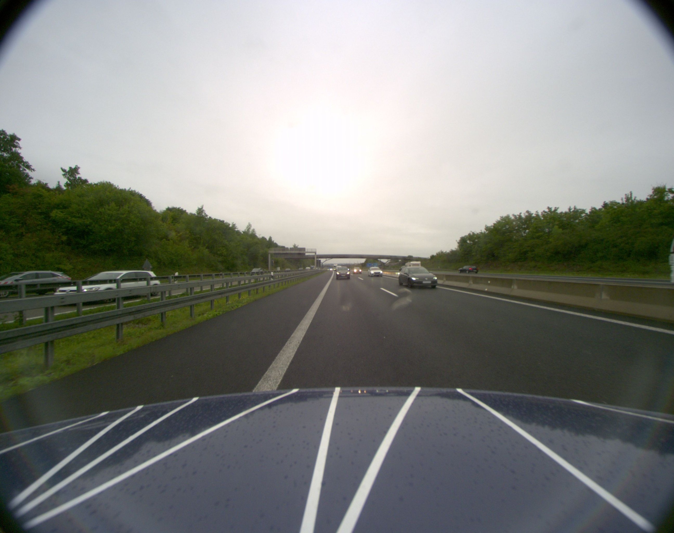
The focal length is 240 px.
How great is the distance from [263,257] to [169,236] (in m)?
31.5

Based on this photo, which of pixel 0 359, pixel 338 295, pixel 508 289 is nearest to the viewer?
pixel 0 359

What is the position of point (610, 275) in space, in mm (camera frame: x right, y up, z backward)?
(29455, -697, -25564)

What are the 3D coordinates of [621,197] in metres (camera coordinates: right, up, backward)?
(35.06, 8.81, -29.32)

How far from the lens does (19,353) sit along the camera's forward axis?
3.44 metres

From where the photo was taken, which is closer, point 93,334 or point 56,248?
point 93,334

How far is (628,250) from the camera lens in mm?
26763

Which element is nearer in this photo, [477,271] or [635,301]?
[635,301]

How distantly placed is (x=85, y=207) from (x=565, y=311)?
4196 cm

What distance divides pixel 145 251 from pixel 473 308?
41.3m

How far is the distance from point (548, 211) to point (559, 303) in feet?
137

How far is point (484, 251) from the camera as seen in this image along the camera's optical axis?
52633 millimetres

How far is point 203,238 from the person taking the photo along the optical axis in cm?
5392

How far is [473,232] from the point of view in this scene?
196 ft

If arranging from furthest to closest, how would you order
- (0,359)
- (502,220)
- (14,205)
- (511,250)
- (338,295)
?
(502,220), (511,250), (14,205), (338,295), (0,359)

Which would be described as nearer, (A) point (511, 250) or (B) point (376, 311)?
(B) point (376, 311)

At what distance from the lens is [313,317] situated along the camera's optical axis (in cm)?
805

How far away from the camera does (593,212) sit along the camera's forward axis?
3363cm

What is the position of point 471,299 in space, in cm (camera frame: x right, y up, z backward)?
(611, -137, -1090)

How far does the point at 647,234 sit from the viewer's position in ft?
82.4

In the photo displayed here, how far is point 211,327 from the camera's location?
23.1ft

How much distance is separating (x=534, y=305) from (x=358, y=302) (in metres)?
6.71

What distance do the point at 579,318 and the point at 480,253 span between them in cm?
5565
